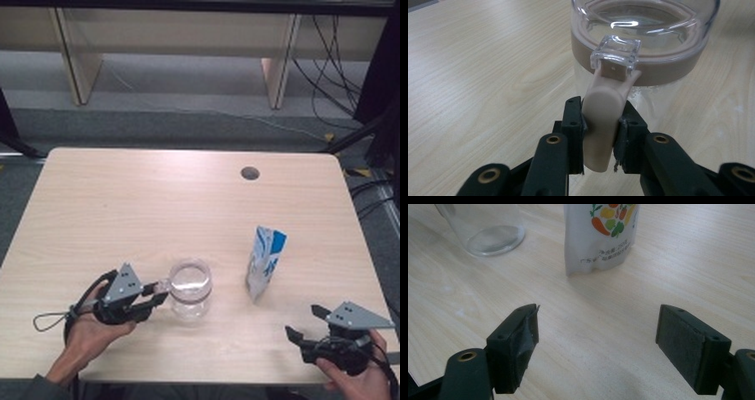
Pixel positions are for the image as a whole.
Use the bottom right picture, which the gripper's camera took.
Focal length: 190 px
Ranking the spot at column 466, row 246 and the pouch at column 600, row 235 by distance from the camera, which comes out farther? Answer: spot at column 466, row 246
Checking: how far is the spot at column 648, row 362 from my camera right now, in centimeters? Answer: 14
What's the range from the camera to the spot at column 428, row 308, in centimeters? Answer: 18
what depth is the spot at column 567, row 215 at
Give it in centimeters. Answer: 14
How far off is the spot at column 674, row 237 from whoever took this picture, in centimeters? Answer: 23
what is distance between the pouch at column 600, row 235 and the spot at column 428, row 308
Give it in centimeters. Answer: 18
